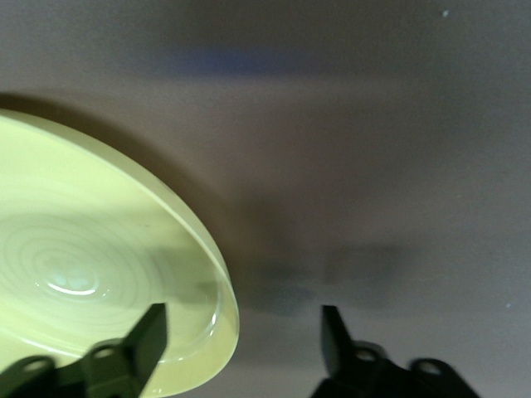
Your fingertips get to the yellow plate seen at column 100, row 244 if you move the hand 65 millimeters left, 42 millimeters up and 13 millimeters back.
